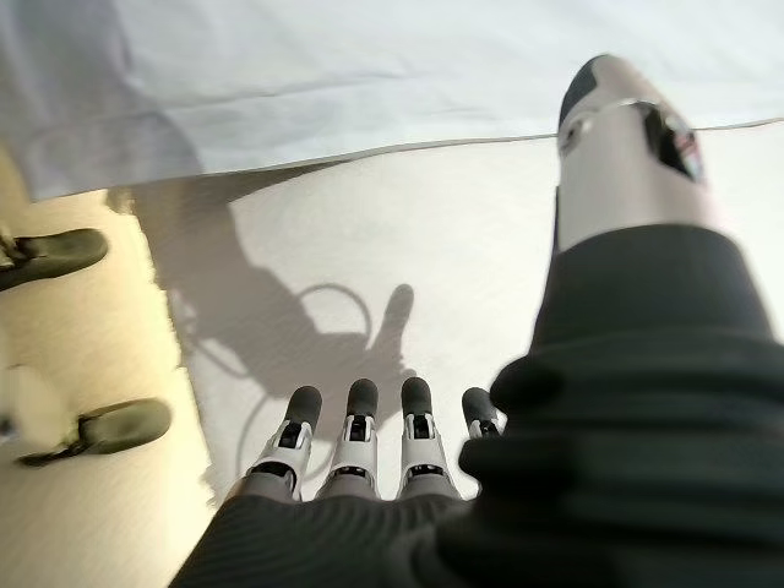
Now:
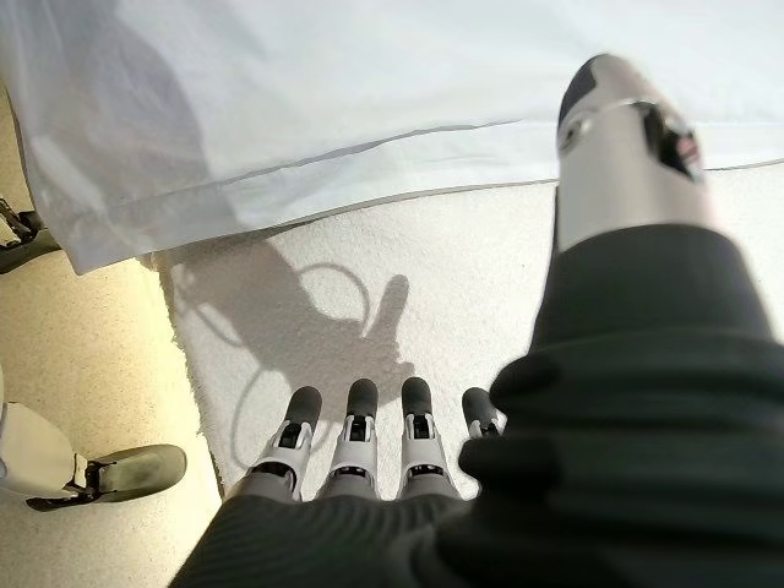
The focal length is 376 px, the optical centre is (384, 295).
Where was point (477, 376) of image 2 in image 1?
[436, 276]
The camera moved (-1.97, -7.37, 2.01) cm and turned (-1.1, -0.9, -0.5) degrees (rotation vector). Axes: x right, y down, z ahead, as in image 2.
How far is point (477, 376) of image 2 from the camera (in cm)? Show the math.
In image 1: (436, 276)
Lens distortion: small
With the camera's turn undone = (436, 276) rotated by (1.1, 0.9, 0.5) degrees = (442, 269)
Parallax in y = 269 - 376 = -107 px
Pixels from centre = 269 - 295 = -26 px
Depth = (focal length * move down - pixels from centre * move ahead) / parallax = (376 * (-7.37) - (-26) * 2.01) / (-107) = (-2771.12 - (-52.26)) / (-107) = -2718.86 / (-107) = 25.4 cm
